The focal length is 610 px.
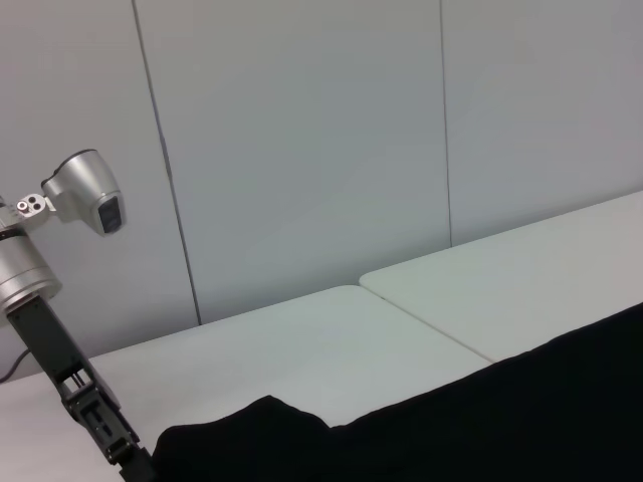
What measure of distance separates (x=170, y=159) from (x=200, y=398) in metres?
0.28

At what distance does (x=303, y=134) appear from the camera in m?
0.77

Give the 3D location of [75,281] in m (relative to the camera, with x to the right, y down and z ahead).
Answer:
(-0.284, 0.044, 0.693)

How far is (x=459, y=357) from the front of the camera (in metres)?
0.58

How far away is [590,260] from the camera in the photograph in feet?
2.54

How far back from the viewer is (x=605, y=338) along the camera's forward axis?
584 mm

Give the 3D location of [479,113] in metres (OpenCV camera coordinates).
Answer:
(0.216, -0.183, 0.870)

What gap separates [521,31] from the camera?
0.86 meters

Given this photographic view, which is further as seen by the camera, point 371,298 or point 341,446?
point 371,298

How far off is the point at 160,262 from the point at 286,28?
31.5 centimetres

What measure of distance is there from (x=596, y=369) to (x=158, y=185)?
0.50m

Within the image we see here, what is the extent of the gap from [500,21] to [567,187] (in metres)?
0.29

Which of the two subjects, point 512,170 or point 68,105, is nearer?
point 68,105

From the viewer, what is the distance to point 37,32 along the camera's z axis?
618 millimetres

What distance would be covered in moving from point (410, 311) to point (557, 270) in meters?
0.20

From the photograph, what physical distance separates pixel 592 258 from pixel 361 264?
29.8 cm

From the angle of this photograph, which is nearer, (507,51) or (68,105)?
(68,105)

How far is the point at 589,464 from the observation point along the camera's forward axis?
42.5 cm

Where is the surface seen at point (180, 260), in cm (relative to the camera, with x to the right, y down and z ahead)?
(-17.8, 2.2, 73.7)

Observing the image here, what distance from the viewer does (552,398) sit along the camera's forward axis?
0.50m

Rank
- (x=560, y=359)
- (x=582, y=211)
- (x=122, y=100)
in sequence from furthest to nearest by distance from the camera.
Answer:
(x=582, y=211) → (x=122, y=100) → (x=560, y=359)

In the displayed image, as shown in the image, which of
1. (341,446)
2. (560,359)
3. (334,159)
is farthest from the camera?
(334,159)

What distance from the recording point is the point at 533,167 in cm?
93.8
